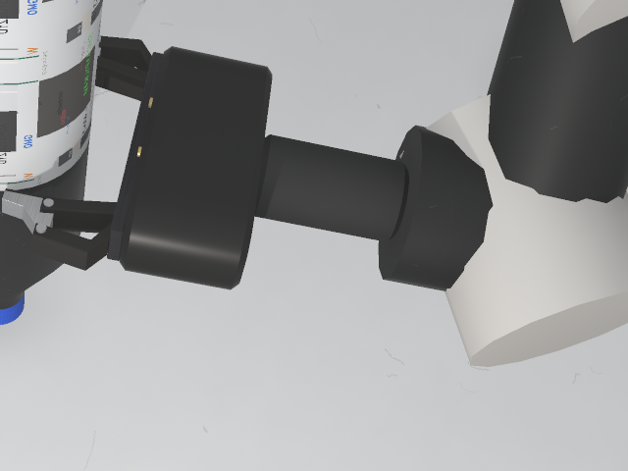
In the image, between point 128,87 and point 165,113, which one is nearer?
point 165,113

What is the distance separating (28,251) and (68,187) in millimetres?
42

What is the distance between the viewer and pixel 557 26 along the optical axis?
49.2 centimetres

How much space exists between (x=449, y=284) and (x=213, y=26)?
300mm

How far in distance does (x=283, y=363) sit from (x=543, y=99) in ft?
0.822

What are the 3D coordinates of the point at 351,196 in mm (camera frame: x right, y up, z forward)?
(18, 19, 533)

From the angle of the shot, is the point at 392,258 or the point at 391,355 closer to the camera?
the point at 392,258

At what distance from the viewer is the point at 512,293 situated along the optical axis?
511 mm

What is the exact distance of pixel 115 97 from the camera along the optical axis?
2.377 feet

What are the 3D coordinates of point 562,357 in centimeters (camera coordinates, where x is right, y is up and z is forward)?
(15.6, -7.7, 68.4)

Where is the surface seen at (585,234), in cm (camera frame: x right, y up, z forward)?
(12.7, 0.1, 51.1)

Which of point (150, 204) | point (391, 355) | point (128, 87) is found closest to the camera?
point (150, 204)

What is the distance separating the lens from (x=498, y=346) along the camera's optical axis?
535 millimetres

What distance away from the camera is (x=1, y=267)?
1.803 feet

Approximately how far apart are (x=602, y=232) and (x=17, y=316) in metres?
0.341

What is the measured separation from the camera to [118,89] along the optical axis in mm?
569

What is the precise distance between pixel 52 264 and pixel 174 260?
4.03 inches

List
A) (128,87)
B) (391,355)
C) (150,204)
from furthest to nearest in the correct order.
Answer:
1. (391,355)
2. (128,87)
3. (150,204)

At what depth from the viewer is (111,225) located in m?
0.498

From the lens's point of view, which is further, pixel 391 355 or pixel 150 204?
pixel 391 355

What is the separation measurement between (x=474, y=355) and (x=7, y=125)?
247 millimetres

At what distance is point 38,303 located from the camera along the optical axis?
2.197ft

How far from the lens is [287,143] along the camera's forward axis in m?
0.537
